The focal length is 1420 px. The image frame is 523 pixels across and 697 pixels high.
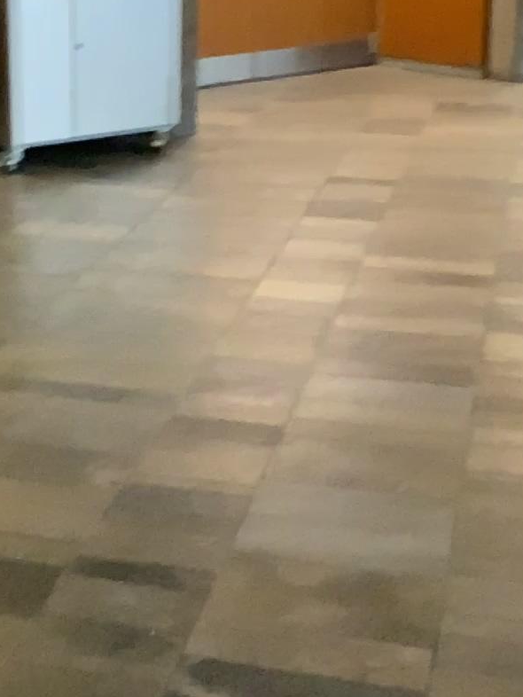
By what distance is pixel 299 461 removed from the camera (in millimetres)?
3523

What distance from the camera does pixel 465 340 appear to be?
14.1ft

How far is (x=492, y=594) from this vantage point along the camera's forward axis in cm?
296

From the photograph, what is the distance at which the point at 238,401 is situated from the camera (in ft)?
12.7

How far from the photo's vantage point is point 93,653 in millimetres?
2719

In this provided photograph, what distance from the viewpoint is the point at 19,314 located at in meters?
4.46

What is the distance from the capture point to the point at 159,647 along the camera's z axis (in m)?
2.75
